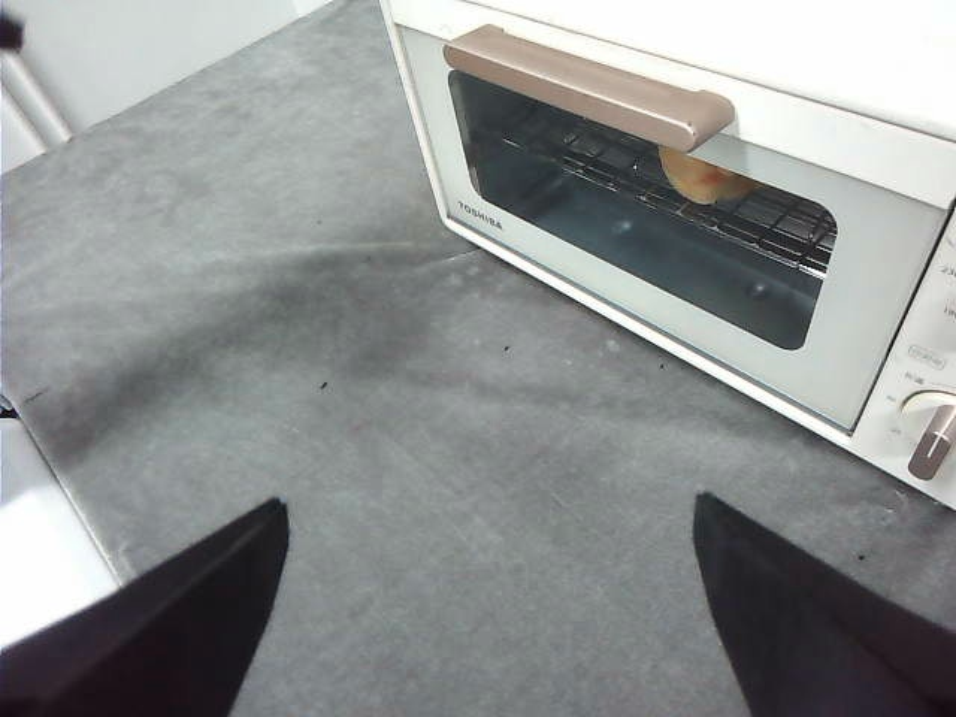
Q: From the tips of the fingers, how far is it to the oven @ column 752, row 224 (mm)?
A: Close to 335 millimetres.
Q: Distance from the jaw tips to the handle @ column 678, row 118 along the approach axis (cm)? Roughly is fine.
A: About 15 centimetres, forward only.
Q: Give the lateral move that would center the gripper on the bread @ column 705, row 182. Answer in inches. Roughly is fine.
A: 4 inches right, more or less.
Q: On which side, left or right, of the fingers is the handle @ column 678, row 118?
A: right
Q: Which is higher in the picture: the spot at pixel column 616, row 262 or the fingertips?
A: In the picture, the spot at pixel column 616, row 262 appears higher than the fingertips.
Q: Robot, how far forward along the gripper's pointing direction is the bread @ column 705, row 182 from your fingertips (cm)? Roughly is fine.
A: 25 centimetres.
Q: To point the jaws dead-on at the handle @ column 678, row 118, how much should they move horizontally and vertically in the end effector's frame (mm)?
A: Shift 68 millimetres right and 64 millimetres up.
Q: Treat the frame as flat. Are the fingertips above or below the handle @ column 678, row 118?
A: The fingertips appear below the handle @ column 678, row 118 in the frame.
